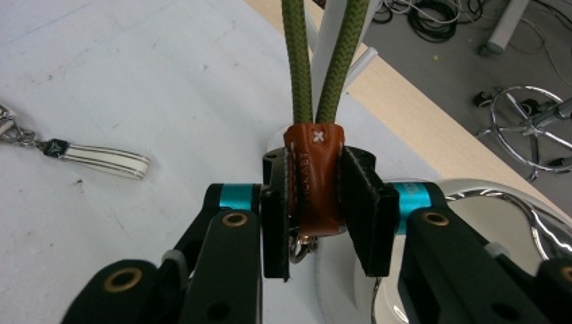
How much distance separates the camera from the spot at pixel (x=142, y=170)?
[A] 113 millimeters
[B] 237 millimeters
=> [B] 237 millimeters
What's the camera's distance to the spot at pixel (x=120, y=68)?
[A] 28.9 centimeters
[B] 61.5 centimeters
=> [A] 28.9 centimeters
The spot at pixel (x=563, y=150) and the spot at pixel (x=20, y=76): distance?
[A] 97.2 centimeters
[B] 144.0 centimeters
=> [B] 144.0 centimeters
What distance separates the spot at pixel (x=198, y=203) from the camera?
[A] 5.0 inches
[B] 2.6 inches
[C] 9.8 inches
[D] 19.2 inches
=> [C] 9.8 inches
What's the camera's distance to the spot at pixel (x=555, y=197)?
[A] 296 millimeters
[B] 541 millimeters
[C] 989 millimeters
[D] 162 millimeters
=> [C] 989 millimeters
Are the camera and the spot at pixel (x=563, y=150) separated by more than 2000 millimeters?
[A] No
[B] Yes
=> [A] No
